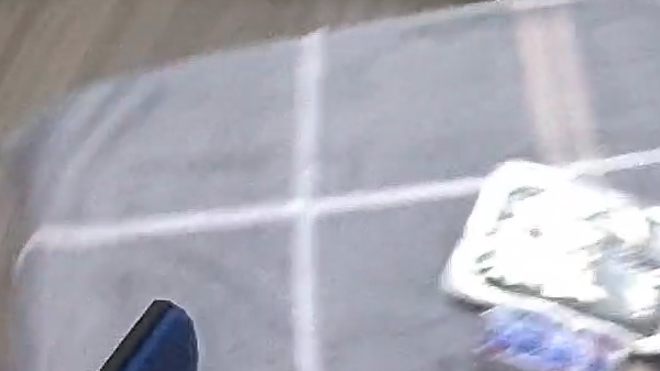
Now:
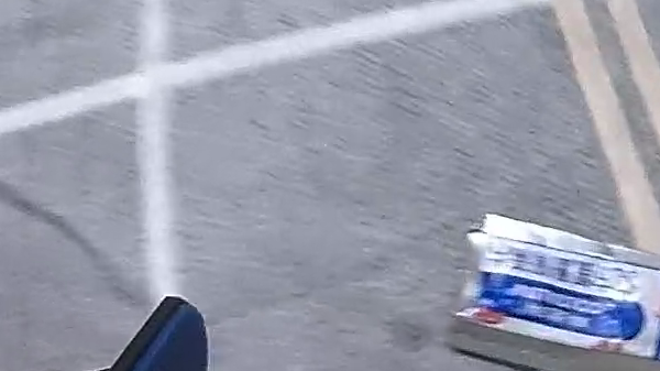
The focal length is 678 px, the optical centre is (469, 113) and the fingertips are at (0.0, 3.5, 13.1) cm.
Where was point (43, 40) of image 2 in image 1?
[224, 170]
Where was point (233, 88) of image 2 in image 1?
[354, 217]
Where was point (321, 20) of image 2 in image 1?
[413, 180]
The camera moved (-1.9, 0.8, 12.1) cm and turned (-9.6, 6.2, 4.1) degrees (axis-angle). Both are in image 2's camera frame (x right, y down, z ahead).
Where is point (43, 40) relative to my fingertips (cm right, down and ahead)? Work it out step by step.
In image 1: (224, 170)
Lens distortion: too large to triangulate
Depth ≈ 17.6 cm
Right of the camera ≈ -13.0 cm
Down from the camera ≈ -2.2 cm
From the fingertips = (right, down, depth) - fingertips = (-13.0, -2.2, 17.6) - (0.0, 3.5, 13.1) = (-13.0, -5.7, 4.5) cm
Would the fingertips close on that exact spot? no
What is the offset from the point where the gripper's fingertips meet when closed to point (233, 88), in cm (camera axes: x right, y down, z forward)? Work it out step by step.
In image 1: (354, 217)
Lens distortion: too large to triangulate
Depth ≈ 17.0 cm
Right of the camera ≈ -6.2 cm
Down from the camera ≈ -0.6 cm
From the fingertips = (right, down, depth) - fingertips = (-6.2, -0.6, 17.0) - (0.0, 3.5, 13.1) = (-6.2, -4.1, 3.9) cm
Would the fingertips close on that exact spot? no
